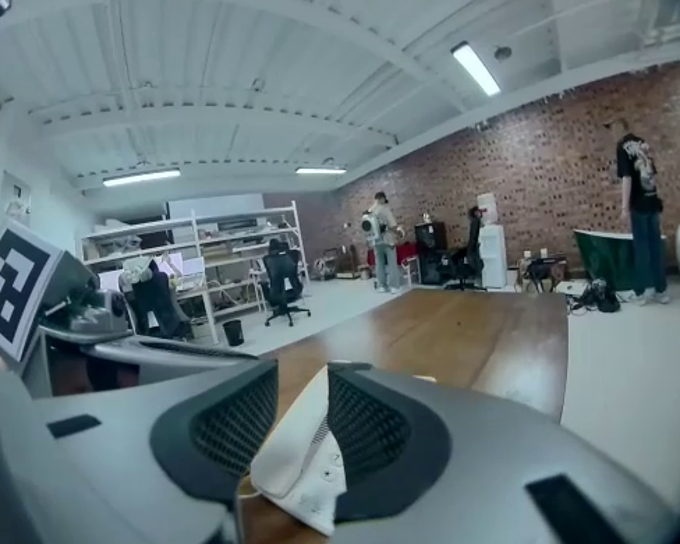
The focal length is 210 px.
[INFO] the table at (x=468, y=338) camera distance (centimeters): 48
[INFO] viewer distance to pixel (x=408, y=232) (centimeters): 407
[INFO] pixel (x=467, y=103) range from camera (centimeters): 253
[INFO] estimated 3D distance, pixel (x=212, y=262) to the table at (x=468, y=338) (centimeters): 352
